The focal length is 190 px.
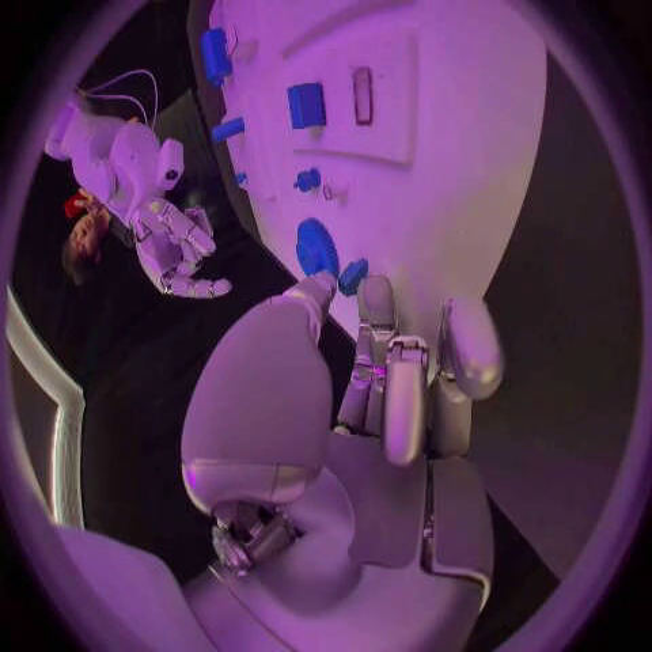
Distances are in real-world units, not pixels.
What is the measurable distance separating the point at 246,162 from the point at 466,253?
272 mm

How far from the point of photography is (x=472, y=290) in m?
0.082

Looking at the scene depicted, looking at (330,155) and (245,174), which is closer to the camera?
(330,155)

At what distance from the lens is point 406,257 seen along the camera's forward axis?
10.6cm

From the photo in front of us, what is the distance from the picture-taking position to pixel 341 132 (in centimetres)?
8.6

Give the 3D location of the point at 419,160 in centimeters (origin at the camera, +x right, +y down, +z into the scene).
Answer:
(4.4, -6.5, 6.9)

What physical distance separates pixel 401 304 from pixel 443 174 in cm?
8.0

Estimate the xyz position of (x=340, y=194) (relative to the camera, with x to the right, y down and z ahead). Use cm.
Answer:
(0.8, -7.1, 11.1)

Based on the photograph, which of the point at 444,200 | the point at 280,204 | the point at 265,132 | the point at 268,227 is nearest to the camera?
the point at 444,200

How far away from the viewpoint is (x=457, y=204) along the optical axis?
0.066m

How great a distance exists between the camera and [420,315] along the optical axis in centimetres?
12.1

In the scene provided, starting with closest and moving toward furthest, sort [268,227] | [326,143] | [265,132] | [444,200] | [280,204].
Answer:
[444,200] < [326,143] < [265,132] < [280,204] < [268,227]

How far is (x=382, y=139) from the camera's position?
2.86 inches

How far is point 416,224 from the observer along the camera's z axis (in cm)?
8.9

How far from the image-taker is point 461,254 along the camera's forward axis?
7.8cm

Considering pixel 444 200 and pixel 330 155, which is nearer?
pixel 444 200

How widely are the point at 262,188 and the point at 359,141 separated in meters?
0.170

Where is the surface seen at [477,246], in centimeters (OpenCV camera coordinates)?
(7.3, -3.2, 6.9)

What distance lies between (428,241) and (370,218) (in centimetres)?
4.1

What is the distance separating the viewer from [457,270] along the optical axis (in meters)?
0.084

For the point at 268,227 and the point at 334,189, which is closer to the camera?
the point at 334,189

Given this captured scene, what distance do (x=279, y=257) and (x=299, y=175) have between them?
0.685 ft
